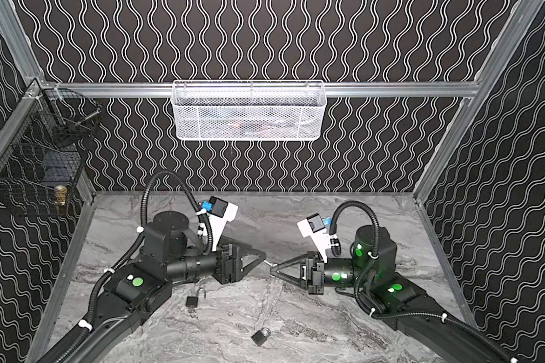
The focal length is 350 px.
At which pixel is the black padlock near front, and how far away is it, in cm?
(191, 301), 95.9 cm
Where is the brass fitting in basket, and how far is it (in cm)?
(60, 190), 82.5 cm
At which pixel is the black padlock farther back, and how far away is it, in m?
(259, 337), 0.897 m
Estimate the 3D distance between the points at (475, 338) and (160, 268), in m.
0.47
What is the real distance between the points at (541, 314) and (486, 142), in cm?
45.8
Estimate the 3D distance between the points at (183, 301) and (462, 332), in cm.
66.2
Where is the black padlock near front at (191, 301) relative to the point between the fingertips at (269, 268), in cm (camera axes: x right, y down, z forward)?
-19.1, 12.0, 26.3
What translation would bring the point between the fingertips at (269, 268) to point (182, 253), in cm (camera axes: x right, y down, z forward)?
-15.4, -3.9, -12.7
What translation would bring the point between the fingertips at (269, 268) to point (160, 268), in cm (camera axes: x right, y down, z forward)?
-18.4, -1.7, -15.3
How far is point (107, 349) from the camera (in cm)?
49.0
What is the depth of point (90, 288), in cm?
99.5
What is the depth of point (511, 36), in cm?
82.2
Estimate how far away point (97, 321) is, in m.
0.48
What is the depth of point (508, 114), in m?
0.86
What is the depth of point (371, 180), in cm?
122.0
